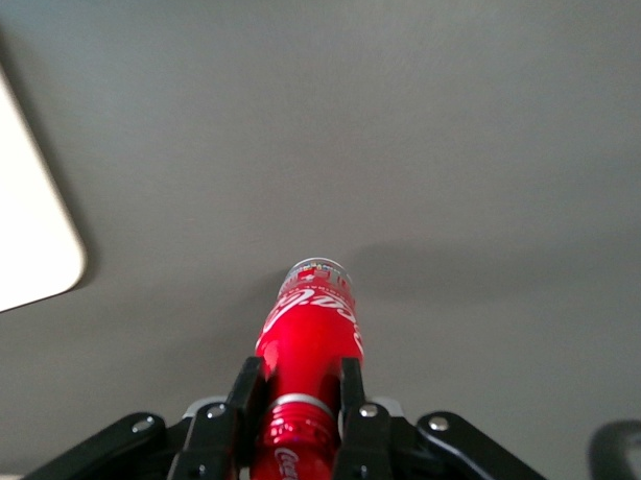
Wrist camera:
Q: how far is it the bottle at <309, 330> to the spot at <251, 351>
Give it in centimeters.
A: 23.5
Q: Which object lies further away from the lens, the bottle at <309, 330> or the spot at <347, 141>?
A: spot at <347, 141>
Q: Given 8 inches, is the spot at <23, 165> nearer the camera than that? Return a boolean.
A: false
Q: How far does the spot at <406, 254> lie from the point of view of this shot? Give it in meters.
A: 0.359
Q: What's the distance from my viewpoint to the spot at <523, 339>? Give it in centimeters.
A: 37.9
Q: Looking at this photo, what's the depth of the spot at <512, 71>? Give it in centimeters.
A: 32.8
